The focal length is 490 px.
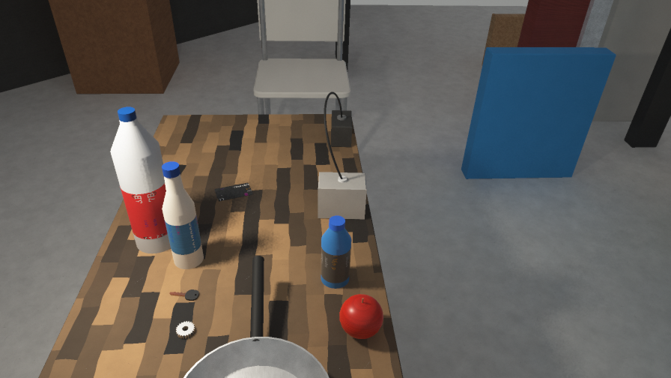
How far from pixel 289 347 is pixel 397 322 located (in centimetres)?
99.6

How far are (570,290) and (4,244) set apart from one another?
89.07 inches

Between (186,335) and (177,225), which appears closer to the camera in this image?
(186,335)

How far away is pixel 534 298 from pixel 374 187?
897 millimetres

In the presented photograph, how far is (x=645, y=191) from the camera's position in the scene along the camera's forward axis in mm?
2445

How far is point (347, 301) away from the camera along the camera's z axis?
86.4 centimetres

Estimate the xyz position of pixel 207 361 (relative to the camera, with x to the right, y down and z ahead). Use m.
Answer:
(-0.204, 0.275, 0.789)

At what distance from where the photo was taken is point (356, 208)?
3.718 ft

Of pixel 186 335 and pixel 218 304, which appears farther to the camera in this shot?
pixel 218 304

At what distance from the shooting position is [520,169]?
8.124 ft

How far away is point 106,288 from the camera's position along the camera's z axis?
96.0 cm

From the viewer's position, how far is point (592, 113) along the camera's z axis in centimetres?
231.7

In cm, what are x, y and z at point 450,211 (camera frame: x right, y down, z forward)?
(52.9, 10.5, 227.1)

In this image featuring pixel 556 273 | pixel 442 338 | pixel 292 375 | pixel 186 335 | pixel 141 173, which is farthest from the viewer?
pixel 556 273

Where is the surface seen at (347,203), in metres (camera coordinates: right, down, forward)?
(0.026, 0.033, 1.125)

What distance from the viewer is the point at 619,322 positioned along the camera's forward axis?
177.0 cm

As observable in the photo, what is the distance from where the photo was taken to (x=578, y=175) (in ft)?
8.371

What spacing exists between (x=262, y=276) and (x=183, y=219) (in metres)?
0.187

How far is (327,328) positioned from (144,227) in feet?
1.394

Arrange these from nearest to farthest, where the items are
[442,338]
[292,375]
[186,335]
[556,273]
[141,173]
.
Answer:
1. [292,375]
2. [186,335]
3. [141,173]
4. [442,338]
5. [556,273]

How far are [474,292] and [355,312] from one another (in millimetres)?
1152

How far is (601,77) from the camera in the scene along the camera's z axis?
2212 mm
